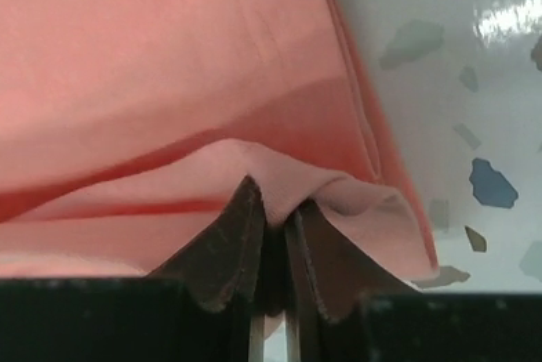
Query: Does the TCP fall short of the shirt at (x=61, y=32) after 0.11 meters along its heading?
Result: no
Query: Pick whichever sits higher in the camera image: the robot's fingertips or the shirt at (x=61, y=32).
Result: the shirt at (x=61, y=32)
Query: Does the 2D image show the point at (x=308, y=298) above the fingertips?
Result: no
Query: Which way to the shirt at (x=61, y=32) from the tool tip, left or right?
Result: left
